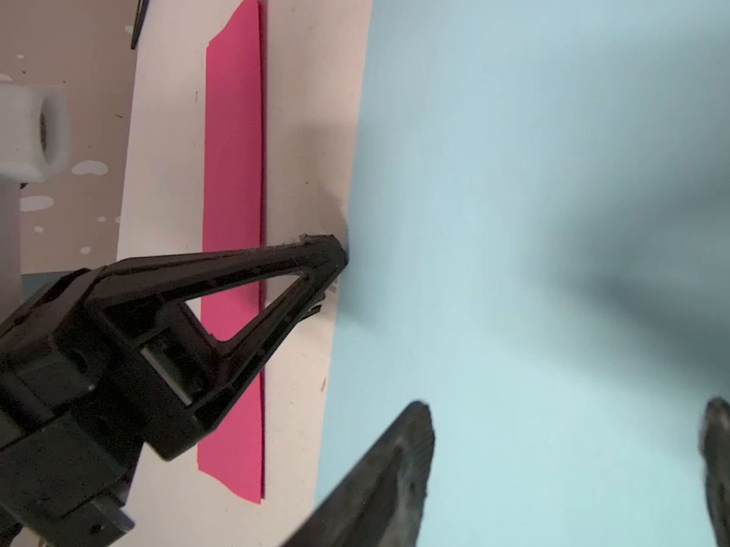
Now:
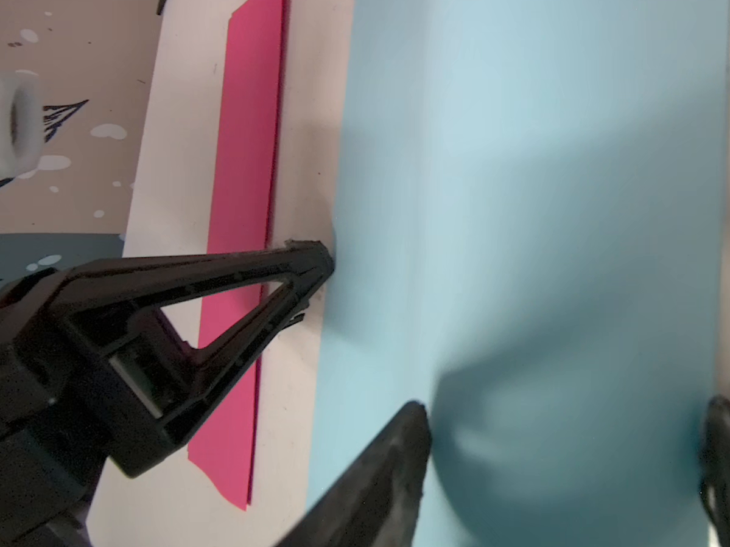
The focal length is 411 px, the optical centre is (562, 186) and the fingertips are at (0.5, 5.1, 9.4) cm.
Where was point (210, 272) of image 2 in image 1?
[229, 267]
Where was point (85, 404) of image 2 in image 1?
[121, 392]
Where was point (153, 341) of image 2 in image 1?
[179, 333]
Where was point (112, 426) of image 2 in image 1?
[146, 413]
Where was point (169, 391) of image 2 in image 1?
[198, 380]
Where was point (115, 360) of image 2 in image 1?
[146, 351]
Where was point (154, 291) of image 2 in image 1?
[178, 286]
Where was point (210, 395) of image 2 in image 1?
[235, 382]
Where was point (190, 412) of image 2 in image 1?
[218, 399]
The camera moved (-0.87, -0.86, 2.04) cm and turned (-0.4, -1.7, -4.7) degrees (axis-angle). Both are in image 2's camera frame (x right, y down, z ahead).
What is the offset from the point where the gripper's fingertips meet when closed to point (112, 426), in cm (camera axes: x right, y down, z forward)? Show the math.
In image 1: (146, 413)
Lens distortion: small
Without the rotation = (146, 413) rotated by (0.4, 1.7, 4.7) degrees = (155, 370)
Parallax in y = 370 − 426 = -56 px
Pixels from centre = 370 − 186 = 184 px
Depth = (focal length × move down − pixels from centre × move ahead) ÷ parallax = (411 × (-0.86) − 184 × 2.04) ÷ (-56) = (-353.46 − 375.36) ÷ (-56) = -728.82 ÷ (-56) = 13.0 cm
Right of the camera ≈ -14.3 cm
Down from the camera ≈ 7.1 cm
Offset = (right, down, depth) − fingertips = (-14.3, 7.1, 13.0) − (0.5, 5.1, 9.4) = (-14.8, 2.0, 3.6) cm
If I closed now, would that point be between the fingertips? no
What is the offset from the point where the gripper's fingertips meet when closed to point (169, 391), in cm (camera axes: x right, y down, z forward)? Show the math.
In image 1: (198, 380)
Lens distortion: small
Without the rotation = (198, 380) rotated by (0.4, 1.7, 4.7) degrees = (206, 343)
Parallax in y = 343 − 391 = -48 px
Pixels from centre = 343 − 186 = 157 px
Depth = (focal length × move down − pixels from centre × move ahead) ÷ parallax = (411 × (-0.86) − 157 × 2.04) ÷ (-48) = (-353.46 − 320.28) ÷ (-48) = -673.74 ÷ (-48) = 14.0 cm
Right of the camera ≈ -13.4 cm
Down from the camera ≈ 6.5 cm
Offset = (right, down, depth) − fingertips = (-13.4, 6.5, 14.0) − (0.5, 5.1, 9.4) = (-13.9, 1.4, 4.6) cm
If I closed now, would that point be between the fingertips? no
